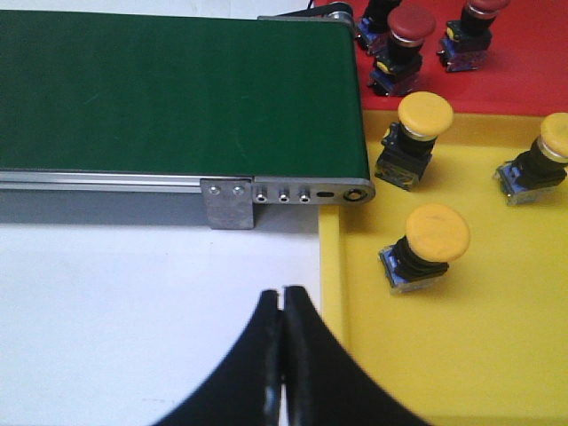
Query: In this image, which is closer: the red tray near 524,80 or point 358,373?
Result: point 358,373
Query: In this image, which is closer: point 454,182 or the yellow tray near 461,337?
Result: yellow tray near 461,337
Query: In this image, which is closer: point 84,252 or point 198,403?
Result: point 198,403
Query: In this image, which is closer: point 493,111 or point 185,358?
Result: point 185,358
